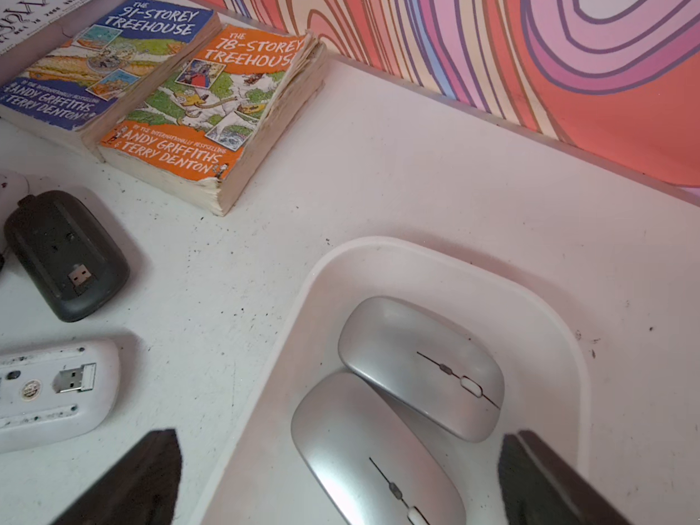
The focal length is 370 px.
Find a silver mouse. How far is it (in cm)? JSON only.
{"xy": [397, 499], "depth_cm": 19.6}
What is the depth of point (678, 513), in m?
0.23
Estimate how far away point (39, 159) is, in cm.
34.7
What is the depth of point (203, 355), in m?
0.26
